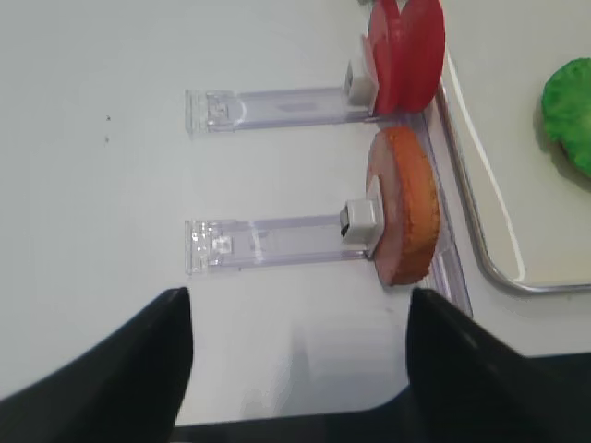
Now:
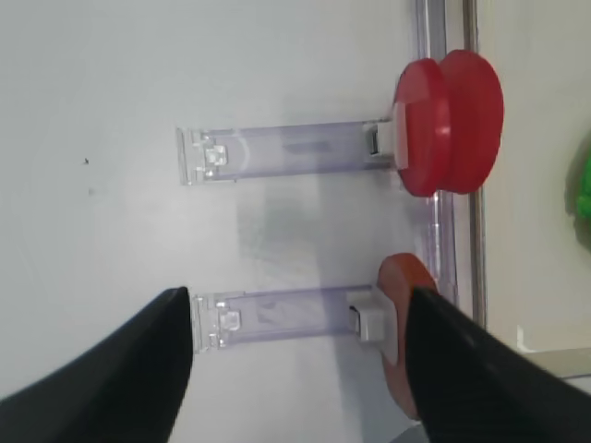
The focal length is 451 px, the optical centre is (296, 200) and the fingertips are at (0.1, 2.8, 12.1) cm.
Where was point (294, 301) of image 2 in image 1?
[286, 230]
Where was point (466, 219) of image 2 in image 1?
[446, 157]
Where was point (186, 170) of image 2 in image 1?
[191, 120]
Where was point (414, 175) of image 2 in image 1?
[383, 95]
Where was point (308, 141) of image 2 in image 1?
[298, 103]
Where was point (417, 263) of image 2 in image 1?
[401, 131]
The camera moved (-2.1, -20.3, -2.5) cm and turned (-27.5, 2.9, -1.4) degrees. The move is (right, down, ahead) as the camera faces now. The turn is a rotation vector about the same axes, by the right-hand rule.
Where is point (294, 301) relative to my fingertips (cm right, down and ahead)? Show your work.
In image 1: (286, 230)
Lens distortion: small
Corrected for the turn = (286, 230) rotated by (27.5, -2.9, 1.4) degrees = (263, 1)
Shift in y = 1 − 301 = -300 px
Pixels from centre = 1 − 200 = -199 px
Depth = (focal length × move down − pixels from centre × move ahead) / shift = (451 × (-20.3) − (-199) × (-2.5)) / (-300) = (-9155.3 − 497.5) / (-300) = -9652.8 / (-300) = 32.2 cm
Right of the camera = (x − centre x) × depth / focal length = (294 − 296) × 32.2 / 451 = -0.1 cm
Down from the camera = (y − centre y) × depth / focal length = (301 − 200) × 32.2 / 451 = 7.2 cm
From the fingertips = (right, down, depth) − fingertips = (-0.1, 7.2, 32.2) − (0.1, 2.8, 12.1) = (-0.2, 4.4, 20.1) cm
Would closing now pinch that exact spot? no
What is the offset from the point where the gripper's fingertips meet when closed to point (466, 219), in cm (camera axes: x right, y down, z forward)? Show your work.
In image 1: (446, 157)
Lens distortion: small
Corrected for the turn = (446, 157) rotated by (27.5, -2.9, 1.4) degrees = (449, -85)
Shift in y = -85 − 219 = -304 px
Pixels from centre = -85 − 200 = -285 px
Depth = (focal length × move down − pixels from centre × move ahead) / shift = (451 × (-20.3) − (-285) × (-2.5)) / (-304) = (-9155.3 − 712.5) / (-304) = -9867.8 / (-304) = 32.5 cm
Right of the camera = (x − centre x) × depth / focal length = (466 − 296) × 32.5 / 451 = 12.3 cm
Down from the camera = (y − centre y) × depth / focal length = (219 − 200) × 32.5 / 451 = 1.4 cm
From the fingertips = (right, down, depth) − fingertips = (12.3, 1.4, 32.5) − (0.1, 2.8, 12.1) = (12.2, -1.4, 20.4) cm
Would closing now pinch that exact spot? no
